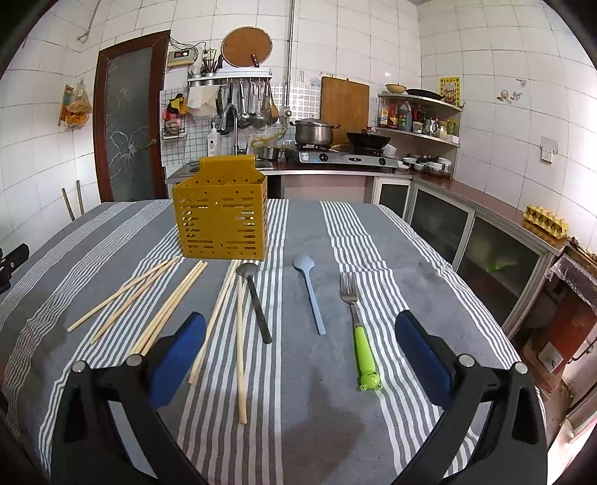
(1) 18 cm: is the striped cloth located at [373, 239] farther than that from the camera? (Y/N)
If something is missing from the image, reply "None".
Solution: Y
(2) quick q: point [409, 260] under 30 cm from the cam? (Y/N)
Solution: N
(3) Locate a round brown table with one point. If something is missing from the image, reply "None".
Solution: None
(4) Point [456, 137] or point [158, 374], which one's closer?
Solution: point [158, 374]
